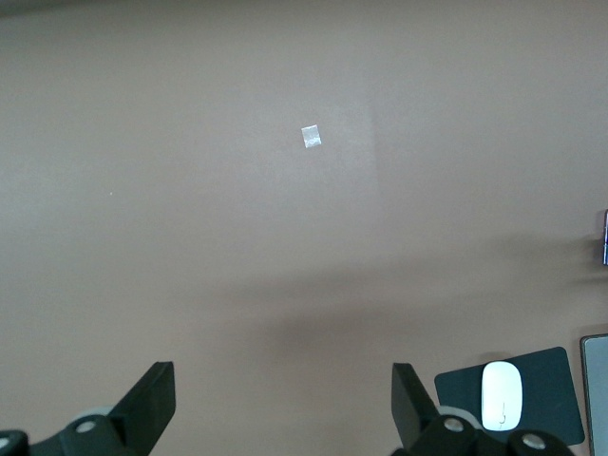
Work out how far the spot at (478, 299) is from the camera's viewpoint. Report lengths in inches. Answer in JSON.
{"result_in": 22.1}
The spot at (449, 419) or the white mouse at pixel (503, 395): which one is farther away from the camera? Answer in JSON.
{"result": "white mouse at pixel (503, 395)"}
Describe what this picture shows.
Two dark gripper fingers reach in from the bottom over a plain greyish-beige surface with a small pale square on it, while a white computer mouse on a dark pad sits at the lower right beside partly visible objects at the right edge.
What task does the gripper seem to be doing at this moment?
No clear task is visible, as the gripper's jaws are open and hold nothing above the surface.
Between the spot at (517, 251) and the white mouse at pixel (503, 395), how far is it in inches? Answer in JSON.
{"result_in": 8.6}
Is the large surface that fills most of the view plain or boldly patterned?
It is plain, with a slight sheen and some soft shadows but no bold pattern.
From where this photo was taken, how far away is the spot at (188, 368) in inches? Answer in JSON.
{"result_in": 23.5}
